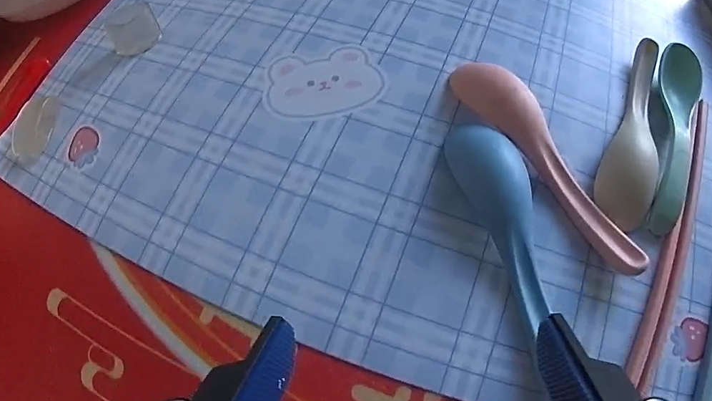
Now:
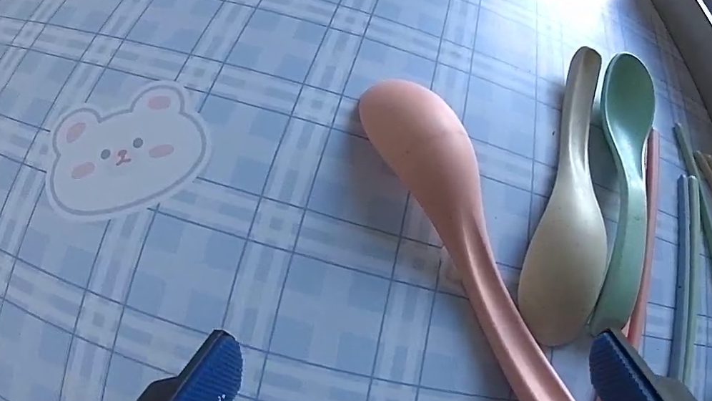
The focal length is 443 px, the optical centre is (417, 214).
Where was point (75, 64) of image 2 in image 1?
[281, 30]
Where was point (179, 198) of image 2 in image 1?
[366, 112]
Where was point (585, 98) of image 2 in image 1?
[646, 74]
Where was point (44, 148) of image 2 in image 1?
[260, 77]
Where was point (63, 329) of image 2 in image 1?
[270, 184]
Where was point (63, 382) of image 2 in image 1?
[263, 218]
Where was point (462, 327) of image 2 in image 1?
[554, 208]
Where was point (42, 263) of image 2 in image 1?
[257, 144]
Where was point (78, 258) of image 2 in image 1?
[288, 141]
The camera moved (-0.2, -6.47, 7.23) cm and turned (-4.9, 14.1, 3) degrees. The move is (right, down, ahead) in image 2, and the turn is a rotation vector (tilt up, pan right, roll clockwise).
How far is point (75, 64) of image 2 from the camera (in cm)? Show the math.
Same point in image 1: (281, 30)
Lens distortion: too large to triangulate
Depth ≈ 13.8 cm
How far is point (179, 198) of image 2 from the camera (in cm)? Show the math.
Same point in image 1: (366, 112)
Lens distortion: too large to triangulate
Depth ≈ 13.8 cm
